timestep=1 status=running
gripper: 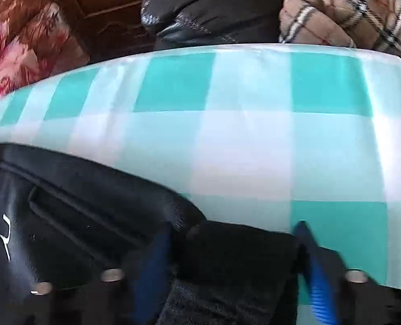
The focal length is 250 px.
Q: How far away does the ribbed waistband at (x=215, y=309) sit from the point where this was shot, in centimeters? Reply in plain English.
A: Relative to the camera, the ribbed waistband at (x=215, y=309) sits at a depth of 9.0 centimetres.
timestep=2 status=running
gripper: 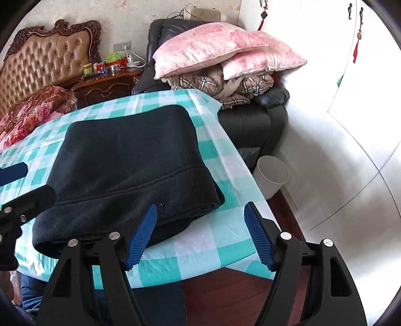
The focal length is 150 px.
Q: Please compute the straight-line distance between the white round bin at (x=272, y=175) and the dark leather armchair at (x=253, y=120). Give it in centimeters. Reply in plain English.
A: The distance from the white round bin at (x=272, y=175) to the dark leather armchair at (x=253, y=120) is 42.0 centimetres.
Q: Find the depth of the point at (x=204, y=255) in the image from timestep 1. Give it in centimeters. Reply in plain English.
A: The camera depth at the point at (x=204, y=255) in the image from timestep 1 is 10.4 centimetres.
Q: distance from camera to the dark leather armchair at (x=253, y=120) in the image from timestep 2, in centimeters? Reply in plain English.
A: The distance between the lens and the dark leather armchair at (x=253, y=120) in the image from timestep 2 is 76.9 centimetres.
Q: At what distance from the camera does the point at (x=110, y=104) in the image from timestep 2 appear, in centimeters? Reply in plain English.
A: Measured from the camera, the point at (x=110, y=104) in the image from timestep 2 is 47.1 centimetres away.
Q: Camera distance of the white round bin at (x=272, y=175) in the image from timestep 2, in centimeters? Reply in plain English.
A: From the lens, the white round bin at (x=272, y=175) in the image from timestep 2 is about 97.4 centimetres away.
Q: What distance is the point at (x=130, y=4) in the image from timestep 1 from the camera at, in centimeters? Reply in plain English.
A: The point at (x=130, y=4) in the image from timestep 1 is at a depth of 67.3 centimetres.
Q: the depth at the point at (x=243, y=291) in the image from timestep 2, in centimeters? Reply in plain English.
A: The distance between the lens and the point at (x=243, y=291) in the image from timestep 2 is 60.6 centimetres.
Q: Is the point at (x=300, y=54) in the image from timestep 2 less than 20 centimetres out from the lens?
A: no
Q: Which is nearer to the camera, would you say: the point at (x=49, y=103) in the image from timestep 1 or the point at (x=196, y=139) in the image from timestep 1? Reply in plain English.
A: Looking at the point at (x=49, y=103) in the image from timestep 1 and the point at (x=196, y=139) in the image from timestep 1, what sits nearer the lens is the point at (x=196, y=139) in the image from timestep 1.
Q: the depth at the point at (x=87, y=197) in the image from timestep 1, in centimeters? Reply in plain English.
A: Relative to the camera, the point at (x=87, y=197) in the image from timestep 1 sits at a depth of 13.3 centimetres.
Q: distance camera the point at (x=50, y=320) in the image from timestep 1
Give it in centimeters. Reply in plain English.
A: The point at (x=50, y=320) in the image from timestep 1 sits 5.5 centimetres from the camera.
